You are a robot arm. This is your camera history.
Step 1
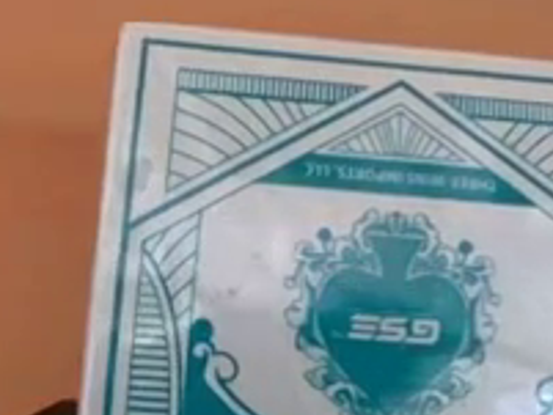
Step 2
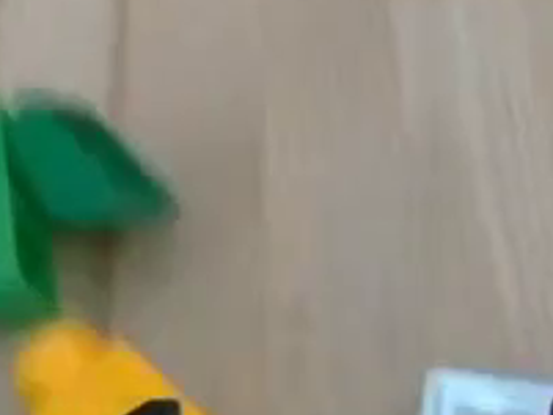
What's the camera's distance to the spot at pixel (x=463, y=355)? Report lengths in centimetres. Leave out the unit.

25.3

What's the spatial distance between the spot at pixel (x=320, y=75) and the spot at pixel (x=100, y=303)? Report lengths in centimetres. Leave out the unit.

10.8

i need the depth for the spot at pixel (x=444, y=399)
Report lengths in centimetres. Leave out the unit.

22.7

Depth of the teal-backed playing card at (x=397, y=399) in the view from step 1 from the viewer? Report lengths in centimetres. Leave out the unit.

9.2

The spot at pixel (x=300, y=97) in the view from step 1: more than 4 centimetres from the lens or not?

yes

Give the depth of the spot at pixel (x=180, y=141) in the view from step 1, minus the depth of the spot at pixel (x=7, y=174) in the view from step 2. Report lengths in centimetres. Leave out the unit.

-15.1

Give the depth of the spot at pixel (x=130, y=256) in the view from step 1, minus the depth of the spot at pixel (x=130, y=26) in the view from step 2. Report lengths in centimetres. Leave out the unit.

-22.5

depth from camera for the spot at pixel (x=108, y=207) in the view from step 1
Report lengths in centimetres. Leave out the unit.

9.6

